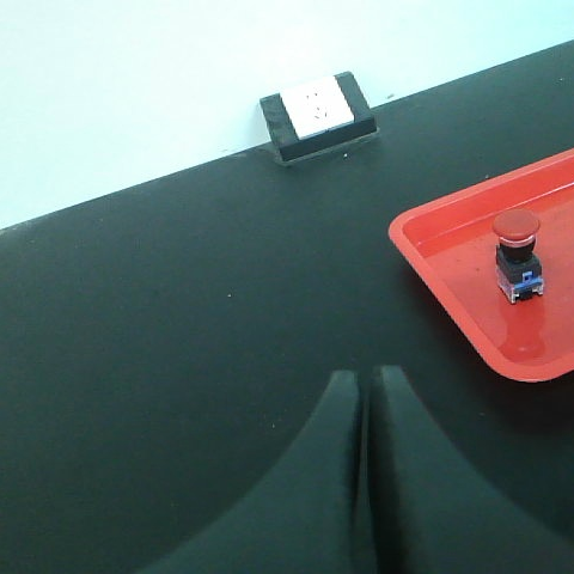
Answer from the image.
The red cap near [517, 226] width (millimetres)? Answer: Around 36 mm.
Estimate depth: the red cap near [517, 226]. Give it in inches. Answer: Around 19 in.
